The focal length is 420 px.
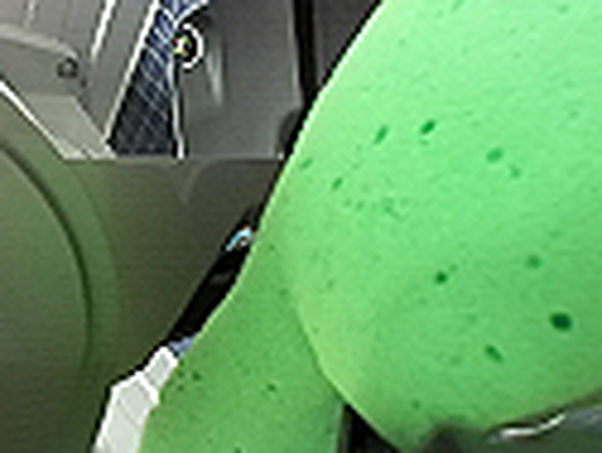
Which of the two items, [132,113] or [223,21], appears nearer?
[223,21]

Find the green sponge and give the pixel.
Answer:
(503,219)

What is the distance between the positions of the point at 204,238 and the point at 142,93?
93.8cm

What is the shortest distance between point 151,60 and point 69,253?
97.3cm

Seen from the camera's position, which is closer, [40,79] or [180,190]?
[180,190]

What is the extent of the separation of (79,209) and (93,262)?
0.01 metres

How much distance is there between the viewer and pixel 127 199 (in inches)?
5.73

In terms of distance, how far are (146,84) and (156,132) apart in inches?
4.33

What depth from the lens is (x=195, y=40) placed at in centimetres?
58.1

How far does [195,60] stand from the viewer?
58.9cm

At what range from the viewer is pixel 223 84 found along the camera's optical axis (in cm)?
57.4

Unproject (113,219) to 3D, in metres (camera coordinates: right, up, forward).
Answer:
(-0.062, 0.002, 0.141)

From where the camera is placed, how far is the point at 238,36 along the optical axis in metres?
0.55

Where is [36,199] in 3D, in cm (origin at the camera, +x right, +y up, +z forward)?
(-6.3, 0.6, 10.2)

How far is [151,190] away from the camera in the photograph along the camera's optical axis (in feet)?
0.50

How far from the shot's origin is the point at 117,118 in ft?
3.49

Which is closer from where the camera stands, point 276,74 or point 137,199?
point 137,199

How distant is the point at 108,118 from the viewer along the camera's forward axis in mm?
1047
